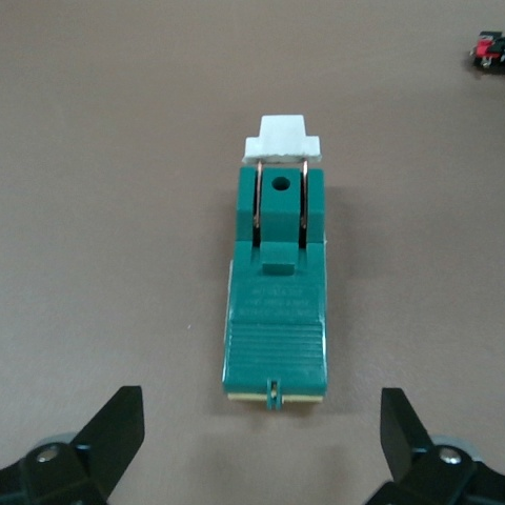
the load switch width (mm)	44
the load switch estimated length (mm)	144
